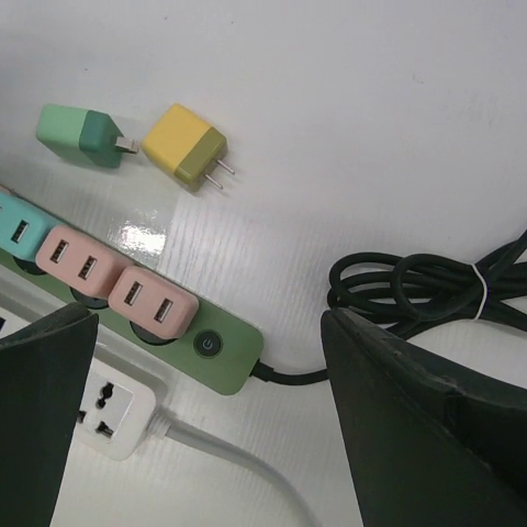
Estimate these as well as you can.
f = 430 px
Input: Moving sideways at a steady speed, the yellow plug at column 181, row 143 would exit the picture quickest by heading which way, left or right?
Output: Left.
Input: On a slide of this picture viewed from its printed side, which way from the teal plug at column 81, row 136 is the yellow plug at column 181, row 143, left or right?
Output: Right.
